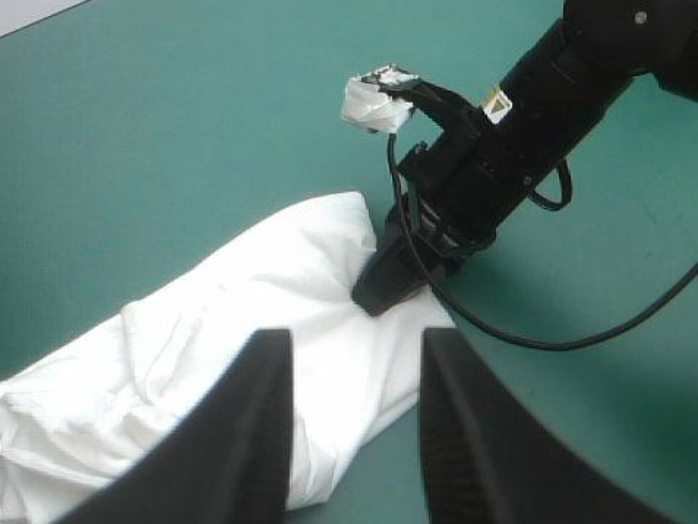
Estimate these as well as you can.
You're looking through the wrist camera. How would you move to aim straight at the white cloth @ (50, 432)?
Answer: left: 168 millimetres, then down: 198 millimetres
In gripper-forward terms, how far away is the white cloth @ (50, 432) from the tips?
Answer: 230 millimetres
